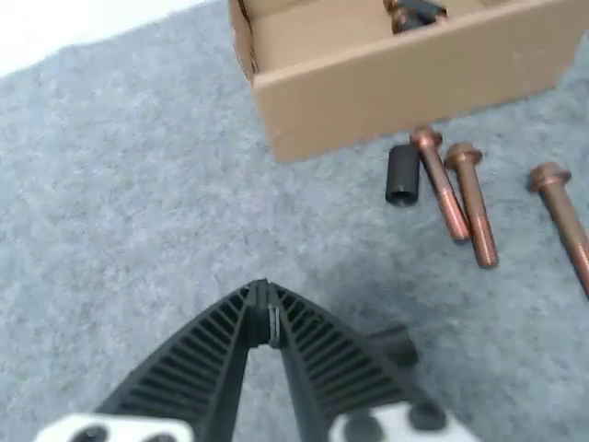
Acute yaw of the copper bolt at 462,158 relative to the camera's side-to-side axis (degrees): 85 deg
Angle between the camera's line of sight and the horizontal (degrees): 55 deg
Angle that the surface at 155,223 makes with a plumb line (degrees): 90 deg
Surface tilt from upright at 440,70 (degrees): 1 deg
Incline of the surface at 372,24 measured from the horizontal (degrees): 0 deg
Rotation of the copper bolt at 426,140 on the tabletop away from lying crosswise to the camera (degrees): 79 deg
